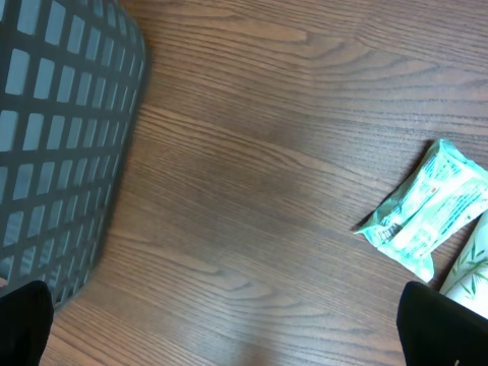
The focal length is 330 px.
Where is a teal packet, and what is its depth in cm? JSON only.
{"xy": [451, 189], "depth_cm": 30.4}
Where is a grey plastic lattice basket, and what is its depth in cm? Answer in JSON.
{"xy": [31, 76], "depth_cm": 20.3}
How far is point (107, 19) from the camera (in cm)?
26.5
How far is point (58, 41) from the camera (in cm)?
21.6
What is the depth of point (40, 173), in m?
0.247
